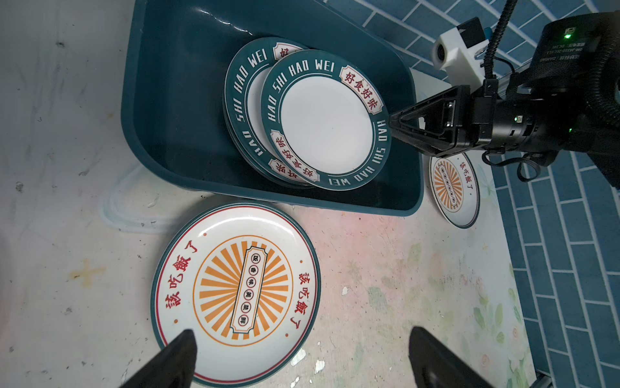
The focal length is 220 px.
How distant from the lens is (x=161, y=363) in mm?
73

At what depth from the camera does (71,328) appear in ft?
0.60

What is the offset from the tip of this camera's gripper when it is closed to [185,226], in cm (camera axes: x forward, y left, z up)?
(12.8, 11.8, 3.7)

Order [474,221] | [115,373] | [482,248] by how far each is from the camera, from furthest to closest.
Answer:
[482,248]
[474,221]
[115,373]

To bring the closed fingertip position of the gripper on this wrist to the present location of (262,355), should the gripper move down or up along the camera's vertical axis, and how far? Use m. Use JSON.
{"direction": "down", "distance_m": 0.100}

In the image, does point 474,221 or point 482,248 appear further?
point 482,248

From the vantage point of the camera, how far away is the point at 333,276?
12.32 inches

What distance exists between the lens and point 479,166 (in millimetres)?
569

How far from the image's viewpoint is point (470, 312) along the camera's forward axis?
45.0 centimetres

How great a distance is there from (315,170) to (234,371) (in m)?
0.23

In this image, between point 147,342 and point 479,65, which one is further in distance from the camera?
point 479,65

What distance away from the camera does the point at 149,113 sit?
208 mm

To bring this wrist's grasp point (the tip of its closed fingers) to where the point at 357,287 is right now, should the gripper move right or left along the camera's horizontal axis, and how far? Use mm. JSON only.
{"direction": "right", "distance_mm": 85}

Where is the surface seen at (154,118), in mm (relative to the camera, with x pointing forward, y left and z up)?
(220, 149, 89)

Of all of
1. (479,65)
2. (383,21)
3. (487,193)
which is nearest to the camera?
(479,65)

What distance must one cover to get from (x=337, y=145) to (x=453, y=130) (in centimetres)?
13.2

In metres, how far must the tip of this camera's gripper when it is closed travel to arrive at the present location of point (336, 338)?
0.24

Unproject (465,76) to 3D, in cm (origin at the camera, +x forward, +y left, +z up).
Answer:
(25.5, -19.3, 14.9)

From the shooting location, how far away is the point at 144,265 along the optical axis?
0.21 meters

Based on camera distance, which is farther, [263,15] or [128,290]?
[263,15]

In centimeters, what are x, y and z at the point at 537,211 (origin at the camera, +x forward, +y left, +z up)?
(57.5, -62.6, 0.1)

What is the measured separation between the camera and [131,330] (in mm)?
202

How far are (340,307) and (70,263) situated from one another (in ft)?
0.97

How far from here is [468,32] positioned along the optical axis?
24.4cm

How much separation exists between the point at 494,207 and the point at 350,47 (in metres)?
0.55

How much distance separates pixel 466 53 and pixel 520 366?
663 millimetres

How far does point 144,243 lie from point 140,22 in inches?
7.14
